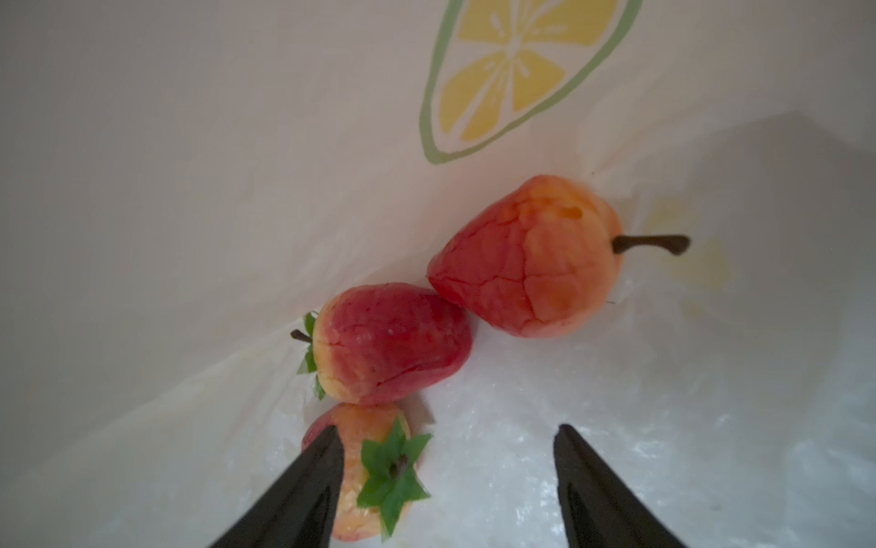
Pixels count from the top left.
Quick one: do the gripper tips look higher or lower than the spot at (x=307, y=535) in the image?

higher

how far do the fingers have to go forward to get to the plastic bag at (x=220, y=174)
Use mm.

218

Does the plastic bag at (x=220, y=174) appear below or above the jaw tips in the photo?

above

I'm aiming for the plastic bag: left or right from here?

left

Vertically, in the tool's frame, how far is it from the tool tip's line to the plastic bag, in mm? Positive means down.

-34

